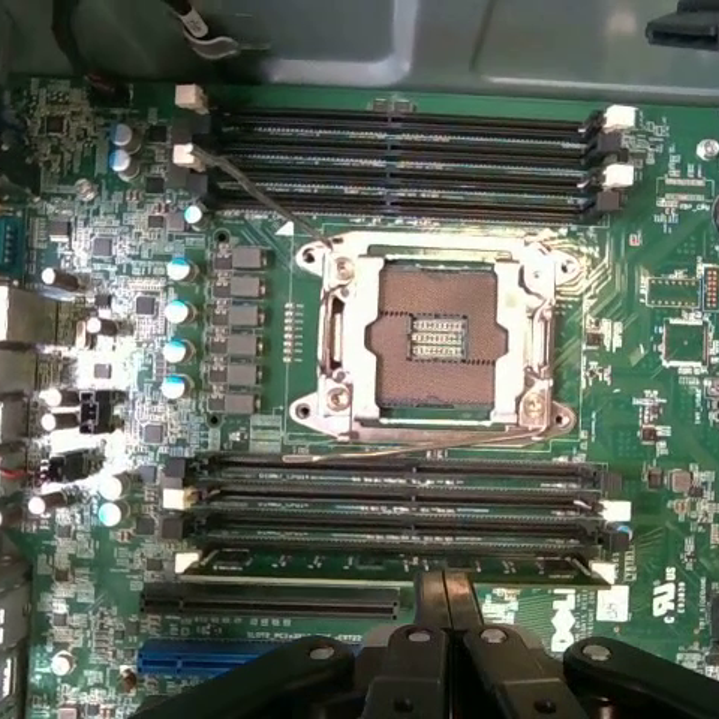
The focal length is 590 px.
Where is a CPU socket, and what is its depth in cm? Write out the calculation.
Location: (435, 343)
Edge pixels: (319, 334), (551, 343)
Span in the image = sqrt((551 - 319)**2 + (343 - 334)**2) = 232 px
Physical span ~ 8.3 cm
Distance = focal length * physical span / span in the image = 590 * 8.3 / 232 = 21.1 cm
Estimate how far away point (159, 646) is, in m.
0.21
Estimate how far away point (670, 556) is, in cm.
21.5
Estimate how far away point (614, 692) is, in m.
0.09
